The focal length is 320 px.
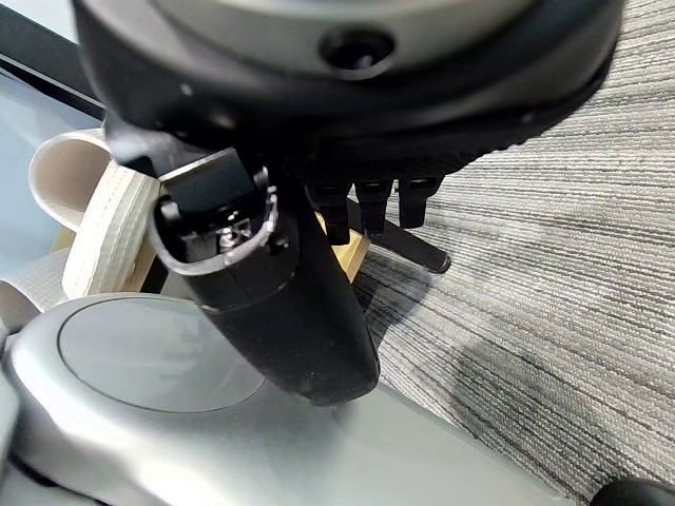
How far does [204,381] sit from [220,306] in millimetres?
58

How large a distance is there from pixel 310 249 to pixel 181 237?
25 millimetres

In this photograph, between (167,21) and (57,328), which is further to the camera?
(57,328)

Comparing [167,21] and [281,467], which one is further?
[281,467]

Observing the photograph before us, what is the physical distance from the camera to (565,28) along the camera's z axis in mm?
41

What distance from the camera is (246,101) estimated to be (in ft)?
0.156

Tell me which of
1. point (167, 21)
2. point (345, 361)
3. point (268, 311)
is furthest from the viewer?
point (345, 361)

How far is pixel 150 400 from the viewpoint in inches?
3.67

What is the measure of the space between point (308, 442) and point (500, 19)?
118mm

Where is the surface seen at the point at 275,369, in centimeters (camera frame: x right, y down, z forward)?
(-1.6, 2.8, 8.3)

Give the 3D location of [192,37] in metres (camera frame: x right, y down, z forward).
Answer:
(-0.020, -0.031, 0.044)

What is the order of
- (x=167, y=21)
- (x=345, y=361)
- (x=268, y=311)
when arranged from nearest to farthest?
(x=167, y=21) → (x=268, y=311) → (x=345, y=361)

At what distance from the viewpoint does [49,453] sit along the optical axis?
7.7cm

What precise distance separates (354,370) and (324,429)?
0.111ft

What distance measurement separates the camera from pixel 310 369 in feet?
0.286

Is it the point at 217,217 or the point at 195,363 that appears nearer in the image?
the point at 217,217

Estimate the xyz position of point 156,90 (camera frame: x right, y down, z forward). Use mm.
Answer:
(-27, -26, 48)

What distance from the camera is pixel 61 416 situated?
0.262 feet

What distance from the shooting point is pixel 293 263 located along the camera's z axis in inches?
2.50

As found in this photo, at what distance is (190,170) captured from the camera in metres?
0.055

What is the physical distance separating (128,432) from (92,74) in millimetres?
82

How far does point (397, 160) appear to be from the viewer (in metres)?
0.061
